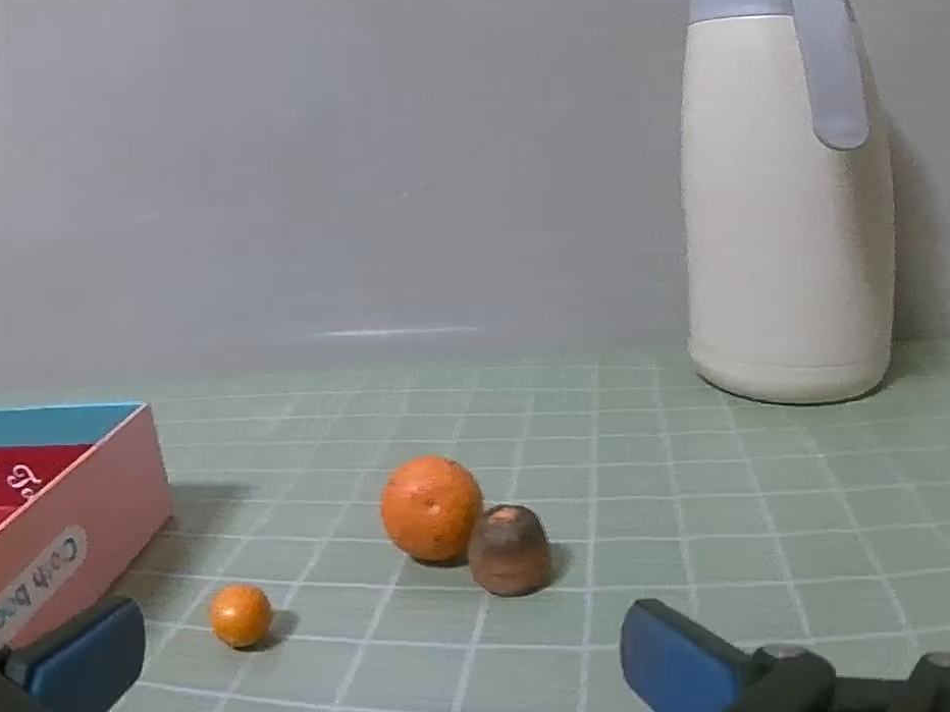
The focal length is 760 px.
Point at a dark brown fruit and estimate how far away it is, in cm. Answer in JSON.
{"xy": [508, 554], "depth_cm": 26.2}
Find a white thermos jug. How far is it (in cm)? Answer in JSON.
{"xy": [786, 155], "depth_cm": 33.0}
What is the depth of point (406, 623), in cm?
26.0
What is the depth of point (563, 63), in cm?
46.8
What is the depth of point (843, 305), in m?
0.350
